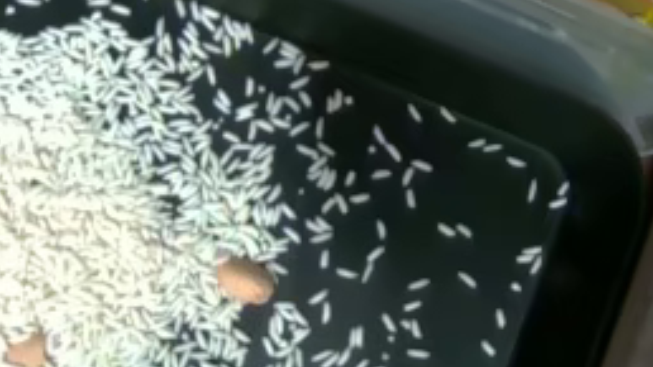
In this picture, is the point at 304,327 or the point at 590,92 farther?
the point at 304,327

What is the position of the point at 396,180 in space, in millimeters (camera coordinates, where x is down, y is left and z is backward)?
(-1, -23, -266)

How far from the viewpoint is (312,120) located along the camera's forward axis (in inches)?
10.48

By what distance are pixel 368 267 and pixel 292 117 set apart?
5.3cm

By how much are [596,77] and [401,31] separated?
0.060 metres

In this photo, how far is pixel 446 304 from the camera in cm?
26.6

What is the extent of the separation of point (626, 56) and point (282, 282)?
133 millimetres

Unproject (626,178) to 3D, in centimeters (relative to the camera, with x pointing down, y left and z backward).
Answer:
(-0.1, -9.1, -24.0)

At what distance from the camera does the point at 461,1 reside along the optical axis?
185mm

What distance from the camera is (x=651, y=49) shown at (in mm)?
169

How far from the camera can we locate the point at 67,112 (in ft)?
0.868

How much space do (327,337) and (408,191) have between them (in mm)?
52

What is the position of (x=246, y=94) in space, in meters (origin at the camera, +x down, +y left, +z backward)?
(-0.028, 0.024, -0.266)

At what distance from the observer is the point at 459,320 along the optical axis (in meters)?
0.266

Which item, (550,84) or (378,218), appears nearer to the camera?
(550,84)

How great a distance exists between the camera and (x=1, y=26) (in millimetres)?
265

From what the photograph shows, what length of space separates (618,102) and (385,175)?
77 millimetres

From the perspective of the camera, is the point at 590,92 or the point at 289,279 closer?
the point at 590,92

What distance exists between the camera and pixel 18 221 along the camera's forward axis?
263 millimetres

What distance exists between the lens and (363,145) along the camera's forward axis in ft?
0.874

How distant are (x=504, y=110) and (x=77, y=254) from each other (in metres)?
0.137
